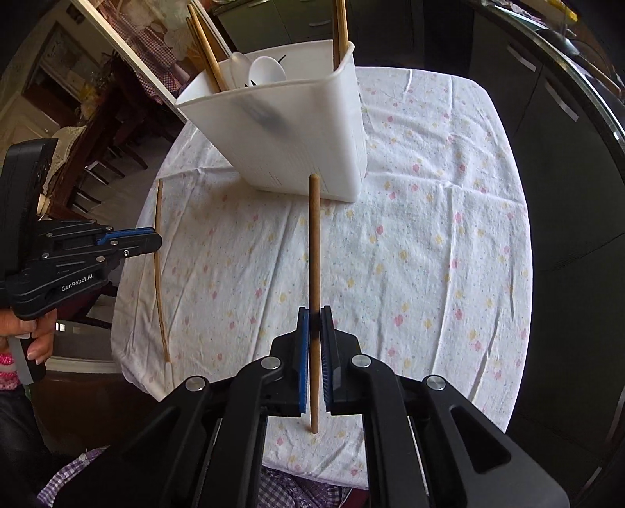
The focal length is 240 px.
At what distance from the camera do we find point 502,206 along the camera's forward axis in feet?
0.659

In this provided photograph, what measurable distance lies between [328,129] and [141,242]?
6.80 inches

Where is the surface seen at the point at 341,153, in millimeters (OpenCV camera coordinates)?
(24, -80, 171)

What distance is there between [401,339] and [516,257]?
0.502ft

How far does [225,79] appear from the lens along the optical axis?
17.0cm

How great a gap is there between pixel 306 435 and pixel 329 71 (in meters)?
0.323

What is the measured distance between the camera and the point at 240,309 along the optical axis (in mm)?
253

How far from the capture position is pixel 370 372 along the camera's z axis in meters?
0.068

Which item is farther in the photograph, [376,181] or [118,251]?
[376,181]

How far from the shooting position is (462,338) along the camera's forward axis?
0.183 m

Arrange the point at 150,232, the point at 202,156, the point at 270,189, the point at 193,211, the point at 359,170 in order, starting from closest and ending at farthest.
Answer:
the point at 150,232, the point at 359,170, the point at 270,189, the point at 193,211, the point at 202,156

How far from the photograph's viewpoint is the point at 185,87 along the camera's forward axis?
2.944 feet

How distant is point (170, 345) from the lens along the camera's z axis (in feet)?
0.872

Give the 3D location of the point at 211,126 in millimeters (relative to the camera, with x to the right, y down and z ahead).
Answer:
(-84, -112, 170)

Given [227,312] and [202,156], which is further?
[202,156]

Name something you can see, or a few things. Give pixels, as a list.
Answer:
- chopstick (313, 254)

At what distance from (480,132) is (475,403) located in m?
0.329

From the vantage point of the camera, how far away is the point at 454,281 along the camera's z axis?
200 mm
